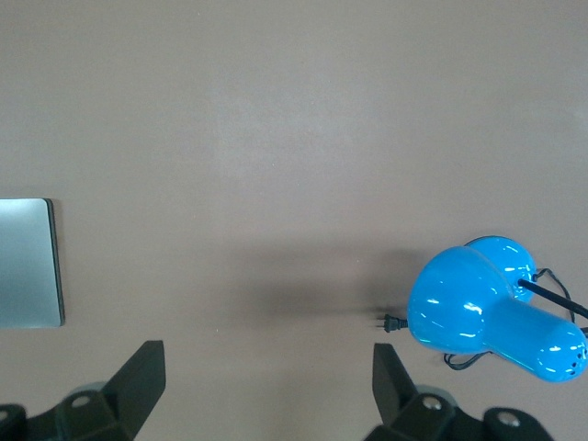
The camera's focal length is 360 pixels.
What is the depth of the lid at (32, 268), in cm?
59.0
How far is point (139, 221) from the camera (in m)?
0.563
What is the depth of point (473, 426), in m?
0.100
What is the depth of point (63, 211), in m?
0.562
